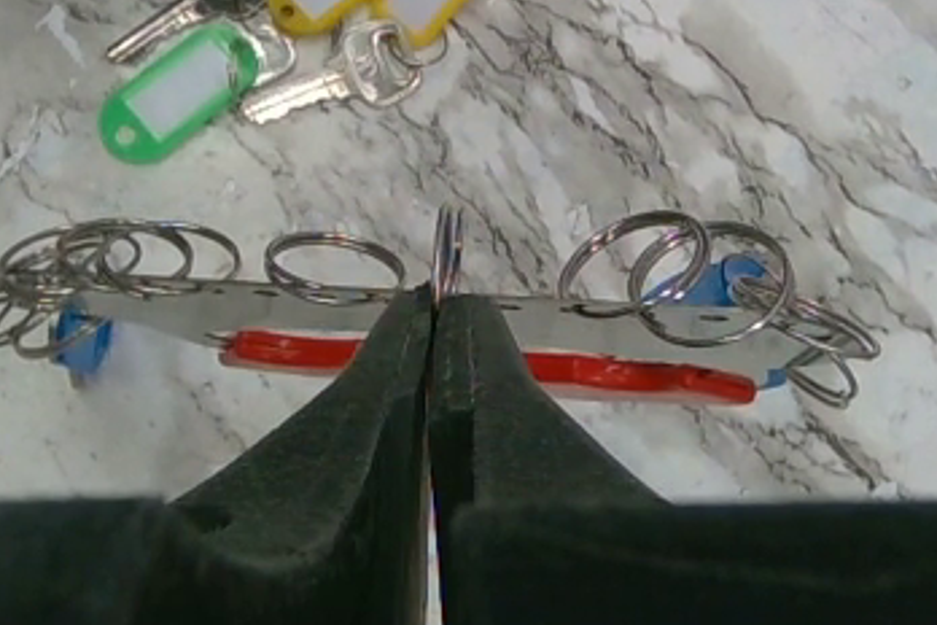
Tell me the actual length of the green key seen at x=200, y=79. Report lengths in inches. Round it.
About 2 in.
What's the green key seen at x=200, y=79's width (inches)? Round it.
About 1 in.
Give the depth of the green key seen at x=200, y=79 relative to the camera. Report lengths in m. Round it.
About 0.30 m.
